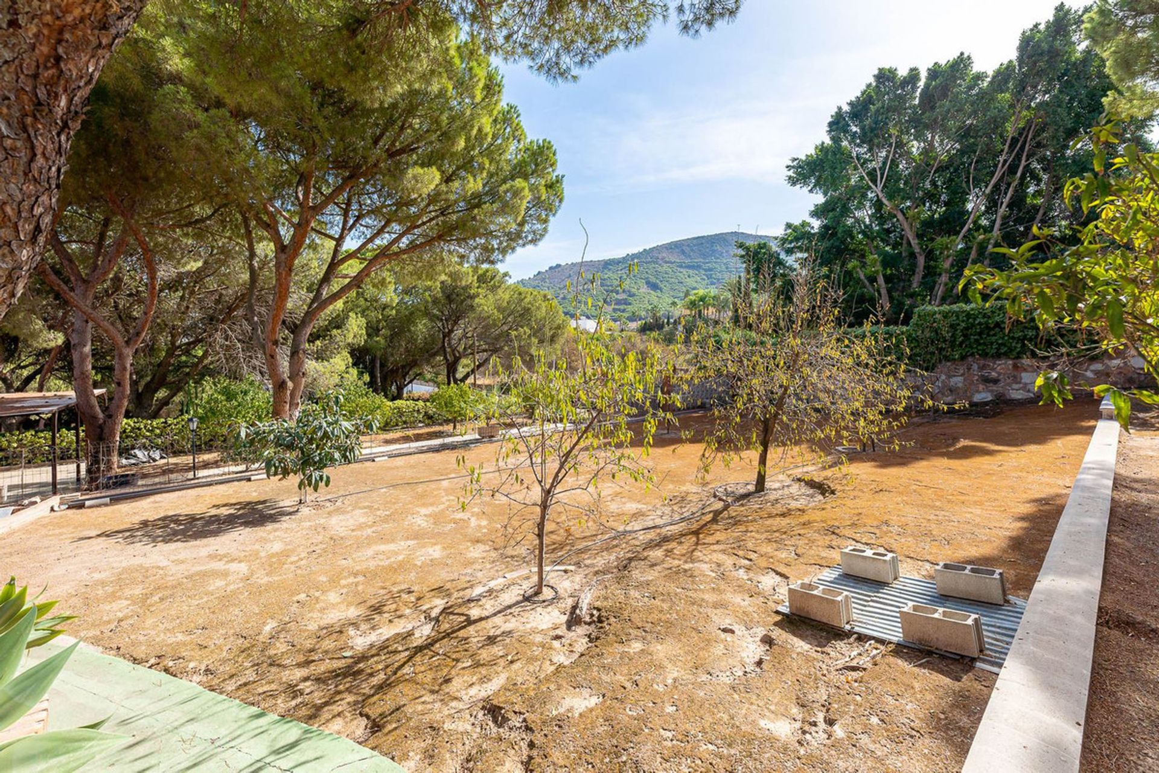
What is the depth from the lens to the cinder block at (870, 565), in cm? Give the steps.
Edges: (840, 557), (899, 570)
Physical span across the view ≈ 39.6 cm
Span in pixels = √((899 - 840)² + (570 - 557)²) = 60 px
Focal length ≈ 480 px
Depth = focal length · physical span / span in pixels = 480 · 39.6 / 60 = 316.8 cm
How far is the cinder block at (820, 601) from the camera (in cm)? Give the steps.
Edges: (787, 593), (852, 613)
Physical span across the view ≈ 38.4 cm
Span in pixels = √((852 - 787)² + (613 - 593)²) = 68 px
Depth = focal length · physical span / span in pixels = 480 · 38.4 / 68 = 271.1 cm
